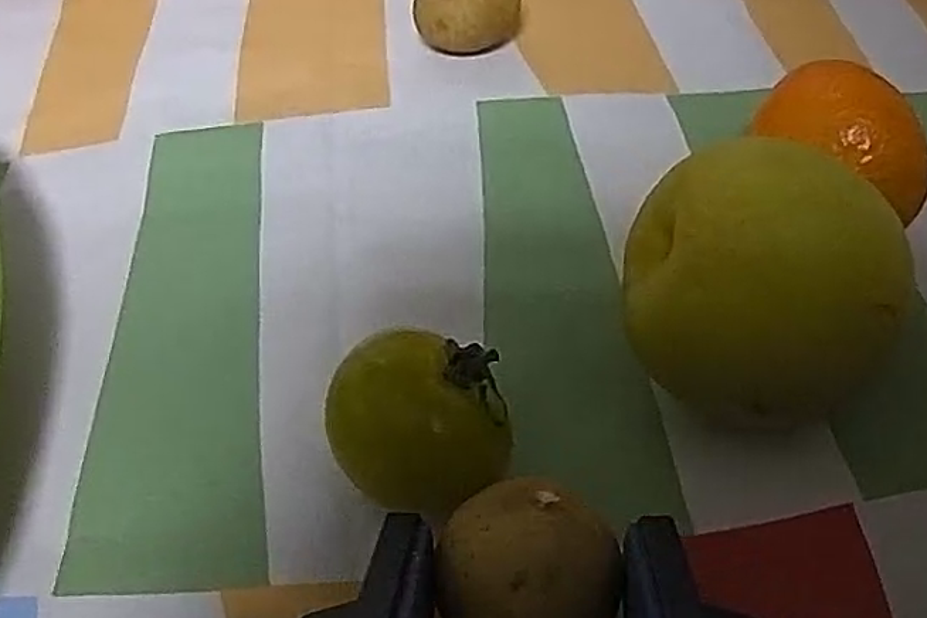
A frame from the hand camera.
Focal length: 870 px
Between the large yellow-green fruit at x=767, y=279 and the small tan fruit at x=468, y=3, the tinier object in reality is the small tan fruit.
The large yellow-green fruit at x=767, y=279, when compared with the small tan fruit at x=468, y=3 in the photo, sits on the right.
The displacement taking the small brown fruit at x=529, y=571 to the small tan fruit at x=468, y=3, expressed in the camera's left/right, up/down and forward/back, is 1 inch left, 4 inches up and 4 inches forward.
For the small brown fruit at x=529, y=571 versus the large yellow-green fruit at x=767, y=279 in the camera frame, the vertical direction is down.
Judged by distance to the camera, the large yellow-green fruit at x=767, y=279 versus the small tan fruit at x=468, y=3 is closer.
